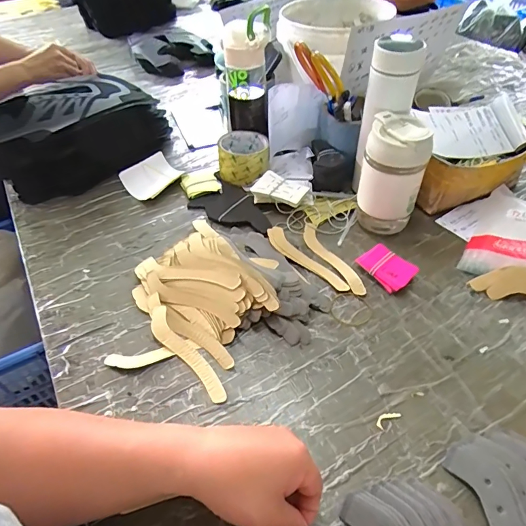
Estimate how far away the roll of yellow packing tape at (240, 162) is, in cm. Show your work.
Endpoints: (243, 130), (243, 186)
Actual size ≈ 9.8 cm
Size in pixels = 186 − 130 = 56 px
Focal length ≈ 400 px
Distance from the camera = focal length × actual size ÷ size in pixels = 400 × 9.8 ÷ 56 = 70.0 cm
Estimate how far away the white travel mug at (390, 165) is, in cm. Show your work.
Endpoints: (411, 113), (371, 232)
Actual size ≈ 17.8 cm
Size in pixels = √((411 − 371)² + (232 − 113)²) = 126 px
Distance from the camera = focal length × actual size ÷ size in pixels = 400 × 17.8 ÷ 126 = 56.5 cm
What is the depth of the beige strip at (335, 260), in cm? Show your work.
Endpoints: (303, 228), (365, 295)
Actual size ≈ 12.9 cm
Size in pixels = √((365 − 303)² + (295 − 228)²) = 91 px
Distance from the camera = focal length × actual size ÷ size in pixels = 400 × 12.9 ÷ 91 = 56.7 cm
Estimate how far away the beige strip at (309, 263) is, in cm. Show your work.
Endpoints: (268, 228), (343, 292)
Actual size ≈ 13.9 cm
Size in pixels = √((343 − 268)² + (292 − 228)²) = 99 px
Distance from the camera = focal length × actual size ÷ size in pixels = 400 × 13.9 ÷ 99 = 56.2 cm
